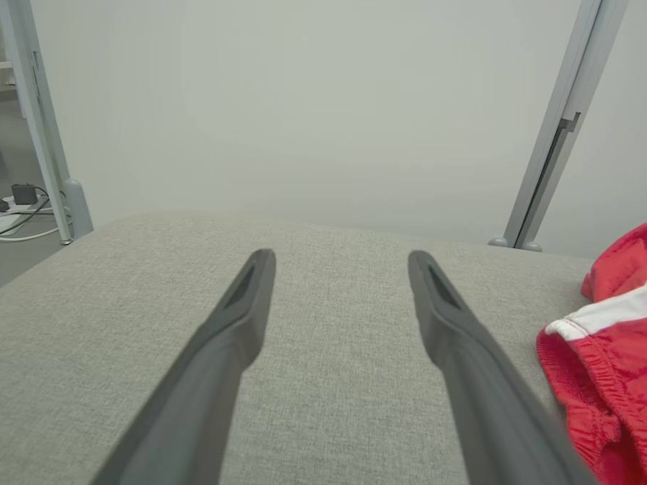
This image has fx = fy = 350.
front-most of point <552, 315>, point <443, 439> - Point <443, 439>.
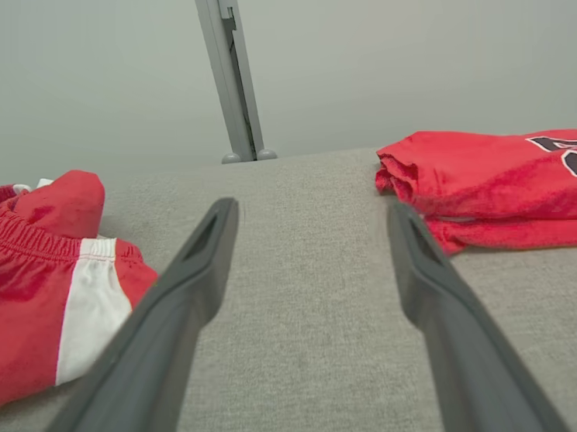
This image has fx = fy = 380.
front-most of point <13, 420>, point <307, 197> - Point <13, 420>.
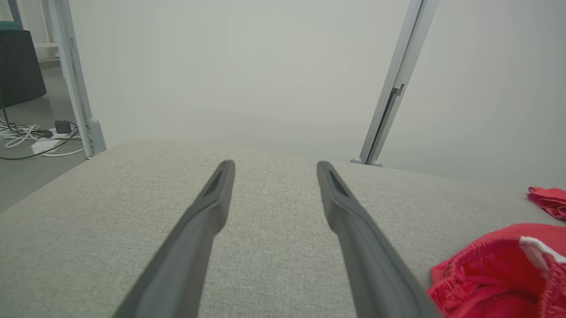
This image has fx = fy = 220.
front-most of point <173, 207>, point <451, 107> - Point <173, 207>.
